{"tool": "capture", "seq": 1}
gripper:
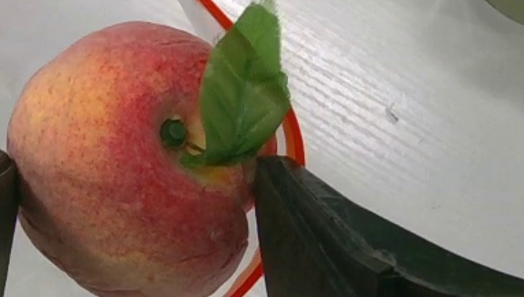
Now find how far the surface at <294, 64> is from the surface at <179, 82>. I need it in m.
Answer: 0.209 m
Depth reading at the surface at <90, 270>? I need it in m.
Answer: 0.128 m
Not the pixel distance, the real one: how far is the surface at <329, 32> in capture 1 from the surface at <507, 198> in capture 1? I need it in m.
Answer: 0.121 m
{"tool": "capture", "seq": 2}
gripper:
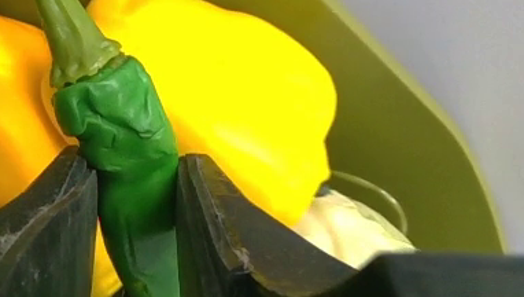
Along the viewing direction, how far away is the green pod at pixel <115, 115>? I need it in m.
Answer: 0.117 m
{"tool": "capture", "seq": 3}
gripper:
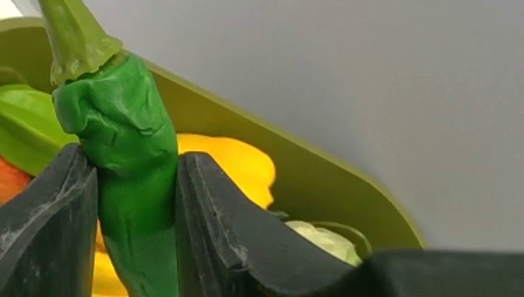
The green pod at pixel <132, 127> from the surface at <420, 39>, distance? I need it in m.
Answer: 0.345 m
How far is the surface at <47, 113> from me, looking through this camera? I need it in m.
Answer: 0.368 m
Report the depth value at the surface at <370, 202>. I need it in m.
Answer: 0.494 m
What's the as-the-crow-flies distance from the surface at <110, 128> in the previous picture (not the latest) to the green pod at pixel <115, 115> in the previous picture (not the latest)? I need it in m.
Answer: 0.003 m
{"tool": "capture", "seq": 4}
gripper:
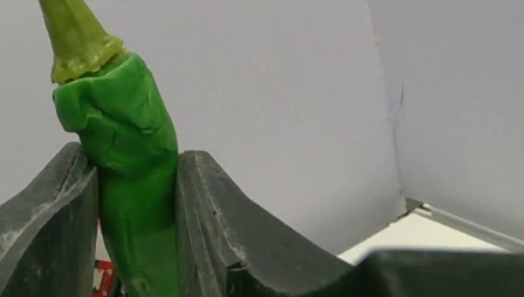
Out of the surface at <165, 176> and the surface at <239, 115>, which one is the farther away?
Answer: the surface at <239, 115>
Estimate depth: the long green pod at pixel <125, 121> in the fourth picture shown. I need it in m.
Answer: 0.121 m
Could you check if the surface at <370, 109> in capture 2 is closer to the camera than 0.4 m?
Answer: yep
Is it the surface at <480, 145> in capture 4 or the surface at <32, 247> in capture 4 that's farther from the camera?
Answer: the surface at <480, 145> in capture 4
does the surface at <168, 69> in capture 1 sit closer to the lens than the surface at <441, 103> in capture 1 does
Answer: yep
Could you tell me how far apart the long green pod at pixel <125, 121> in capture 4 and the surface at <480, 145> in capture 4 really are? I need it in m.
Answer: 0.767 m
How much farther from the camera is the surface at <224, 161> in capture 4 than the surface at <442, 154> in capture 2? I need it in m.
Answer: 0.487 m
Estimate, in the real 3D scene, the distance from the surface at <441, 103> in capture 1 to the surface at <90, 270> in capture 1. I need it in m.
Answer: 0.244 m
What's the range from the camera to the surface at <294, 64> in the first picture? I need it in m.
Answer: 0.335 m
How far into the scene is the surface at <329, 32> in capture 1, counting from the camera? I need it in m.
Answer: 0.334 m
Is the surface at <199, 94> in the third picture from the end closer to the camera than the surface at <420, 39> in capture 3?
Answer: yep
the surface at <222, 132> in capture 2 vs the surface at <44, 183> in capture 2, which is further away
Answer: the surface at <222, 132> in capture 2
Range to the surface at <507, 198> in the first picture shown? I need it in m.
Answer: 0.326 m
